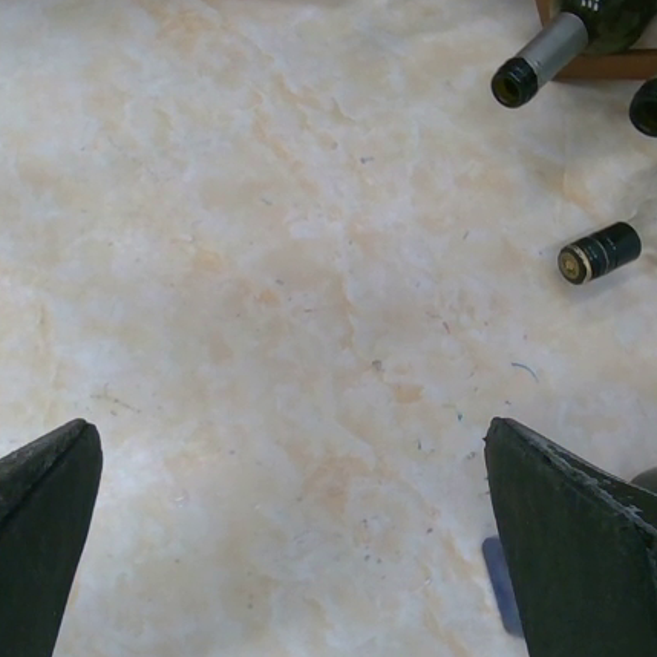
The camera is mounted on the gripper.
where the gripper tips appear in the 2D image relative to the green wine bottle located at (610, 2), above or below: Below
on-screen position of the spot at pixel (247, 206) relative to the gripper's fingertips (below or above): Above
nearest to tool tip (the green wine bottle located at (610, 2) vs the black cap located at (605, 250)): The black cap
